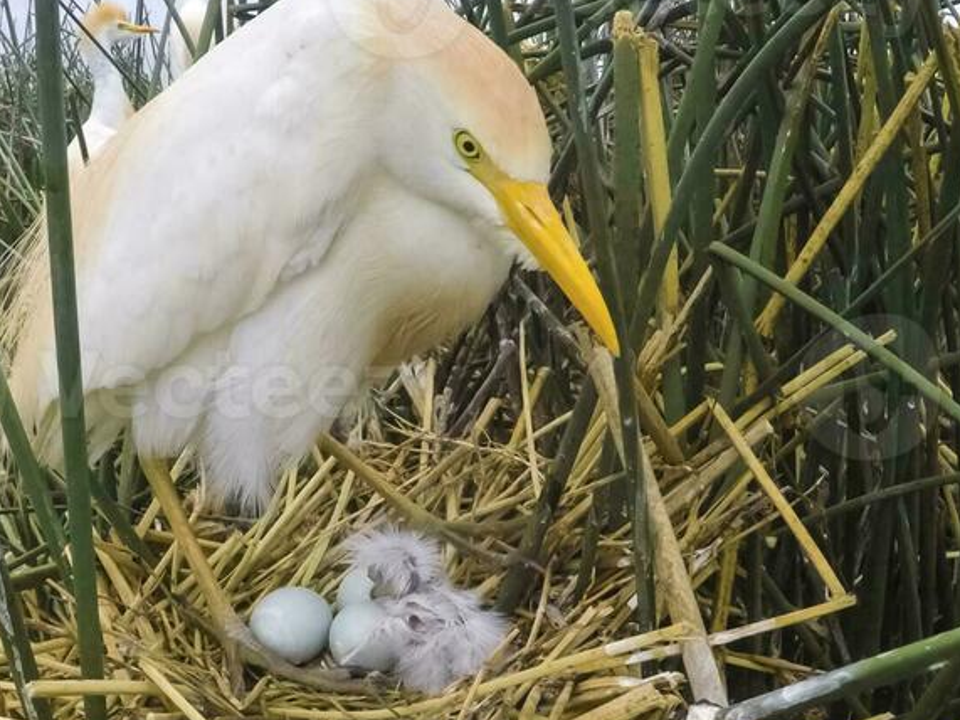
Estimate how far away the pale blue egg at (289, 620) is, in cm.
115.6
